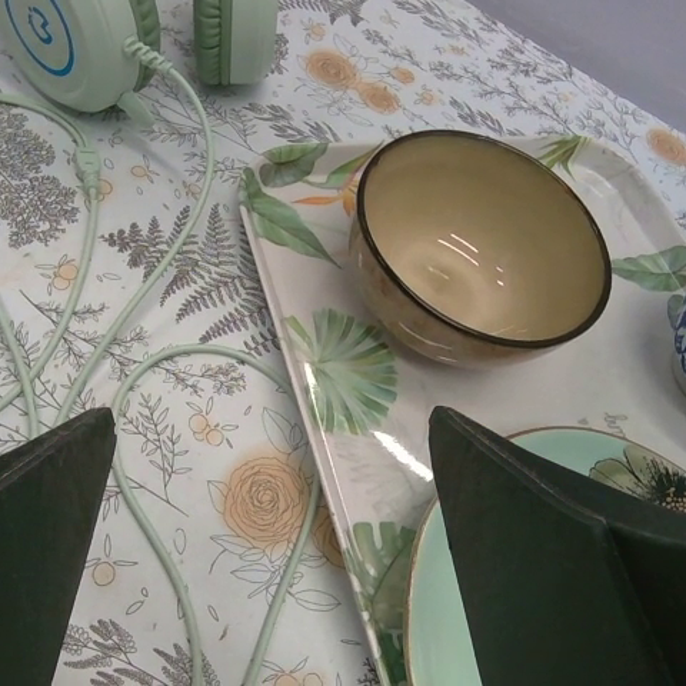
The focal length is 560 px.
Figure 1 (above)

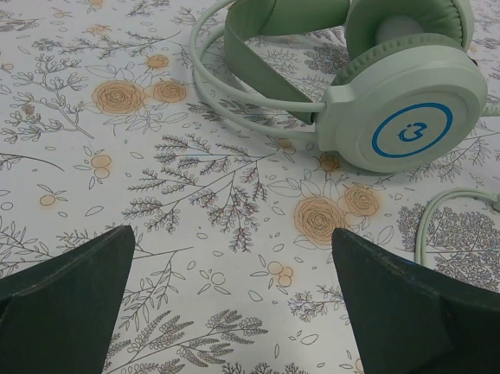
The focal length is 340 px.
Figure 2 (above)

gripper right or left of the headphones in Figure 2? Left.
